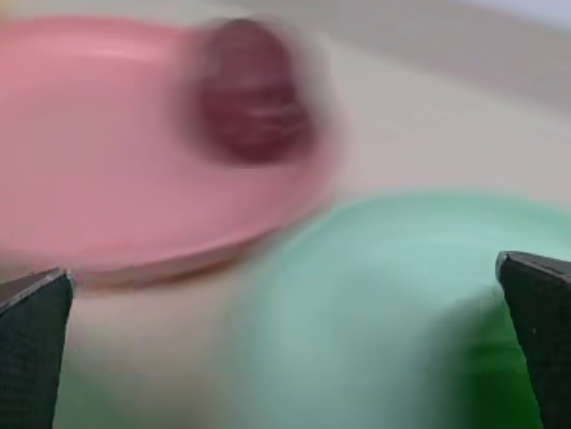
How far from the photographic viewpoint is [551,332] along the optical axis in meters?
0.089

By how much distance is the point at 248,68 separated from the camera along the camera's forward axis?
0.818ft

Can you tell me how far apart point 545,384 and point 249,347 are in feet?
0.353

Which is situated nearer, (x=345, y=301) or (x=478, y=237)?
(x=345, y=301)

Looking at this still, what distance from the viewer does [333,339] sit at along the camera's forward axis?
0.183m

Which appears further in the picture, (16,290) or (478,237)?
(478,237)

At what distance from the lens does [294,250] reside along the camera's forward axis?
0.651 feet

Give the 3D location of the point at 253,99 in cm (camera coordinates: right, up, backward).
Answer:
(-1.3, 4.6, -25.0)

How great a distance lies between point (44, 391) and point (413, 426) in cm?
11.4

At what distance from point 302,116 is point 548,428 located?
7.55 inches

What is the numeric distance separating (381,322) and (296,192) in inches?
2.45

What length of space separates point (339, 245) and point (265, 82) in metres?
0.077

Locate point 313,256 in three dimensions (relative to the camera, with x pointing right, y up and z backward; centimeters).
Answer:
(0.9, -1.4, -20.3)

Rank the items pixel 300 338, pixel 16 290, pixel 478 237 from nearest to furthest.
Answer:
pixel 16 290, pixel 300 338, pixel 478 237

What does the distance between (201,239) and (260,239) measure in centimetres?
2.1

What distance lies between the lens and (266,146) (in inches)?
10.32

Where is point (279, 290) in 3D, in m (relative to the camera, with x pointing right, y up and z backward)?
(-0.002, -0.023, -0.187)

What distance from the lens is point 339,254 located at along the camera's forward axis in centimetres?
21.1

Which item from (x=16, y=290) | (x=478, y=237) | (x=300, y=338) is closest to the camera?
(x=16, y=290)

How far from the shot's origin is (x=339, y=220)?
0.219 metres

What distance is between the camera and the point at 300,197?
0.741 feet

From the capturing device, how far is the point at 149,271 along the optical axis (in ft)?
0.626
